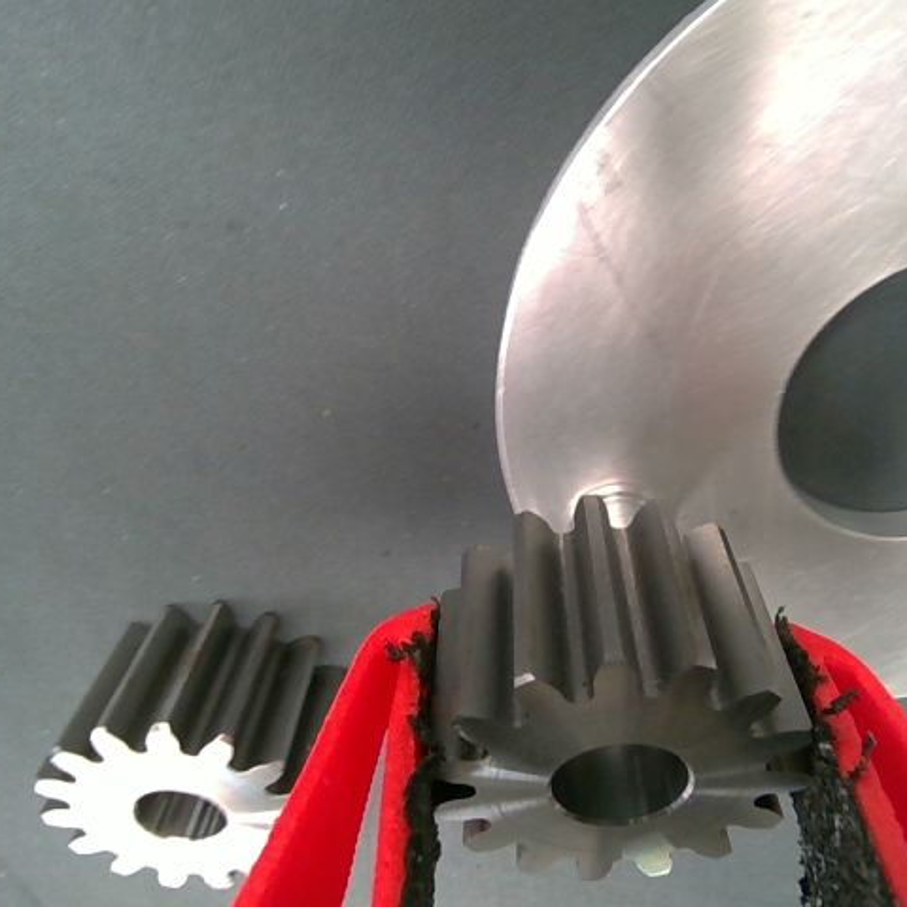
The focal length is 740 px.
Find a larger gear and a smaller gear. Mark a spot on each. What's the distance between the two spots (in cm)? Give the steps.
Larger gear: pixel (620, 717), depth ≈ 7.6 cm
Smaller gear: pixel (174, 764), depth ≈ 12.6 cm
Gap in the image plane ≈ 7.5 cm
Depth gap = 12.6 - 7.6 = 5.0 cm
Distance = sqrt(gap in the image plane^2 + depth gap^2) = sqrt(7.5^2 + 5.0^2) = 9.0 cm
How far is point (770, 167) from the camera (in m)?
0.10
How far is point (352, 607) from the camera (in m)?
0.15
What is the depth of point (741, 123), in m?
0.09
